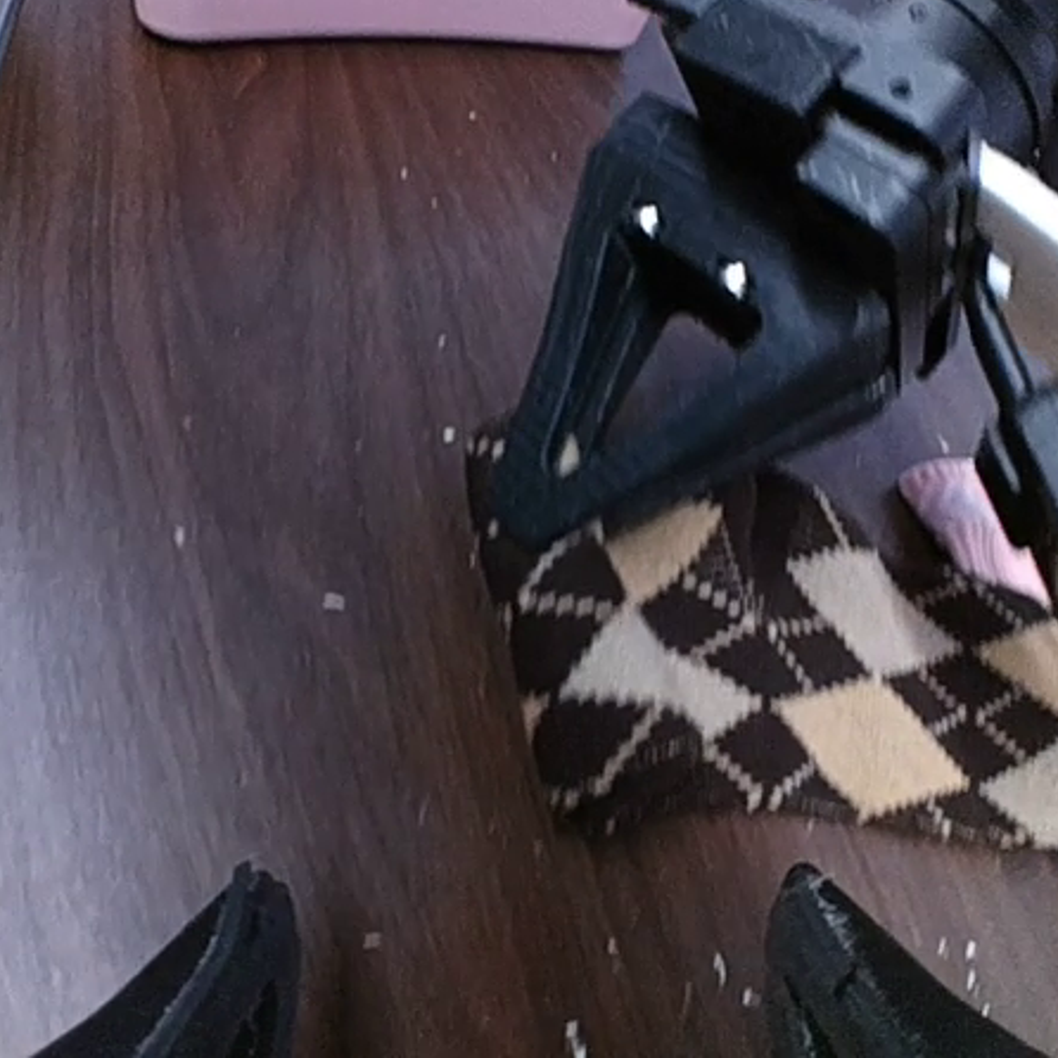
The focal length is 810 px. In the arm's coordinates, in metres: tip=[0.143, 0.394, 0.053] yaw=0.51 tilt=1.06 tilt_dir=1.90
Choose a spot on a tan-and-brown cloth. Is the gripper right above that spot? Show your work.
Tan-and-brown cloth: pixel (719, 655)
Spot straight below the gripper: (453, 934)
Offset right in the picture ~ 0.053 m
Offset up in the picture ~ 0.056 m
Picture right, in the arm's axes = (cos(yaw), sin(yaw)) = (cos(0.51), sin(0.51)) = (0.873, 0.488)
Picture up, in the arm's axes = (-sin(yaw), cos(yaw)) = (-0.488, 0.873)
Move = offset right * picture right + offset up * picture up = 0.053 * (0.873, 0.488) + 0.056 * (-0.488, 0.873) = (0.019, 0.075) m
Goal = tip + move = (0.143, 0.394) + (0.019, 0.075) = (0.162, 0.469) m
Length of the move = sqrt(0.019**2 + 0.075**2) = 0.077 m
Lined up (within 0.02 m)? 0.077 >= 0.02, so no
